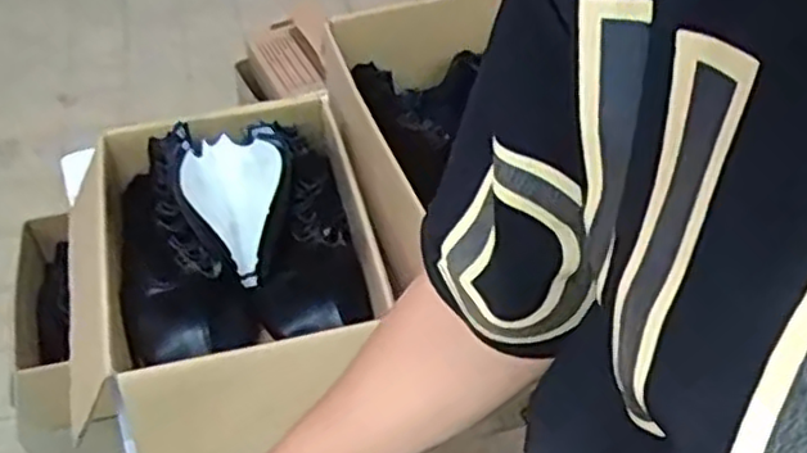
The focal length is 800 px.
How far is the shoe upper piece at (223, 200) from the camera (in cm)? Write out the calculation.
Edges: (253, 135), (252, 287)
True size: about 18.3 cm
Size in pixels = sqrt((253 - 252)^2 + (287 - 135)^2) = 152 px
Depth = focal length * true size / size in pixels = 800 * 18.3 / 152 = 96.3 cm
